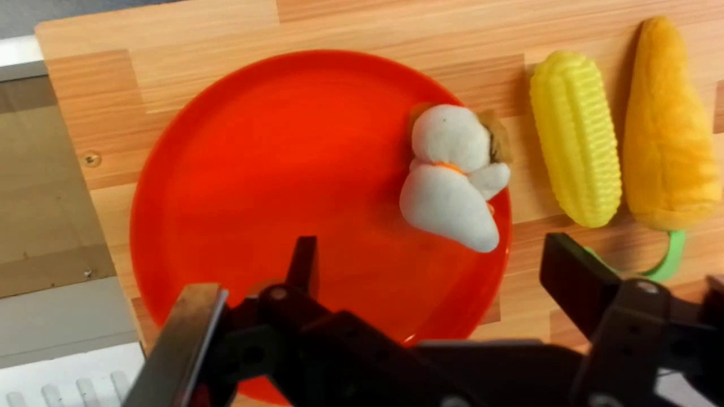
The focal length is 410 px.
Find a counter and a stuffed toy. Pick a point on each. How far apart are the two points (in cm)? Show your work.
Counter: pixel (187, 50), depth ~ 19.8 cm
Stuffed toy: pixel (442, 194), depth ~ 19.2 cm
Difference in the image plane ~ 13.9 cm
Depth difference = 19.8 - 19.2 = 0.6 cm
Straight-line distance = sqrt(difference in the image plane**2 + depth difference**2) = sqrt(13.9**2 + 0.6**2) = 13.9 cm
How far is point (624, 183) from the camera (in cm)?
22.0
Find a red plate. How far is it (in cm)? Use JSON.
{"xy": [271, 176], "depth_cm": 21.2}
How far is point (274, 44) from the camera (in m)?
0.201
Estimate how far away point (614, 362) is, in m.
0.078
